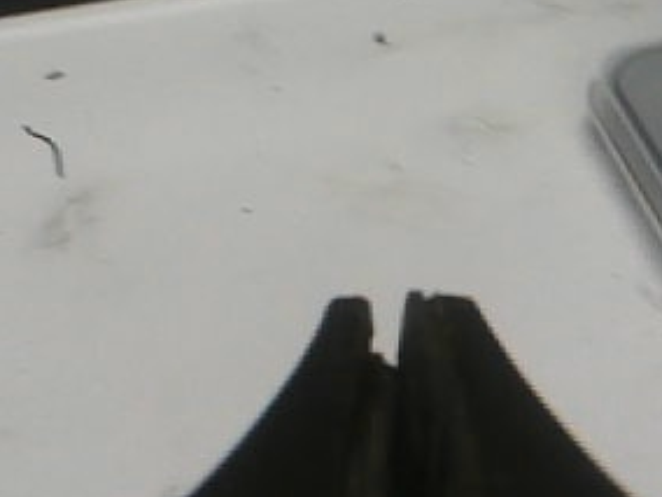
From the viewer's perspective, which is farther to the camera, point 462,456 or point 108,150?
point 108,150

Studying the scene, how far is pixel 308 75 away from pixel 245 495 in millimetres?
436

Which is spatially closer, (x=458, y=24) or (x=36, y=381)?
(x=36, y=381)

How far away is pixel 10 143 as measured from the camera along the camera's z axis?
486mm

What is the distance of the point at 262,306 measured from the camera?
0.431 meters

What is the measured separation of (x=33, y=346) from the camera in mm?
423

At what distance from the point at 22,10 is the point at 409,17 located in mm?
182

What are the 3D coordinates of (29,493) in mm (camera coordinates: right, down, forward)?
(-96, 77, 388)

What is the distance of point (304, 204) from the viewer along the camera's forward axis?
0.462 meters

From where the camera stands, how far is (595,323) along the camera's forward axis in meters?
0.423

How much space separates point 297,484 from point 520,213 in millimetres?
381

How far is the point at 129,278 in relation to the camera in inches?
17.35

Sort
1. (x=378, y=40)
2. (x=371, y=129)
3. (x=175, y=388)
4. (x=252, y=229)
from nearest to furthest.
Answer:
1. (x=175, y=388)
2. (x=252, y=229)
3. (x=371, y=129)
4. (x=378, y=40)

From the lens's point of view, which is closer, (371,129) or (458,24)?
(371,129)

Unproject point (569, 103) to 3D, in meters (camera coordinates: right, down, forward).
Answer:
(0.105, -0.063, 0.496)

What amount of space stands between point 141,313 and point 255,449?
34.6 cm

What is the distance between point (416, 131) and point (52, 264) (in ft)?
0.516

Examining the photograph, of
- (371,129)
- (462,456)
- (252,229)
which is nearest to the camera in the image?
(462,456)

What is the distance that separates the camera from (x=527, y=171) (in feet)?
1.545

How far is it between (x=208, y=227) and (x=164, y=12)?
0.438 ft

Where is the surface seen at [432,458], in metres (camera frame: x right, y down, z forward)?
(0.008, 0.017, 0.097)

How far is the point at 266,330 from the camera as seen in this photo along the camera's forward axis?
16.71 inches

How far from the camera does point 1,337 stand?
0.425 meters
